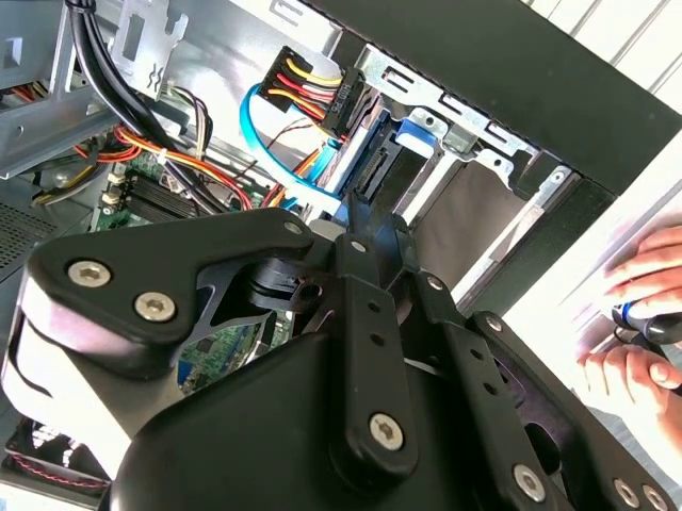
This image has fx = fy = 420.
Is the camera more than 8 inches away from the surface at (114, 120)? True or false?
true
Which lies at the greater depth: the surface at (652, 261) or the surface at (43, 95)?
the surface at (652, 261)
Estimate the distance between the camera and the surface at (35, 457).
13 inches
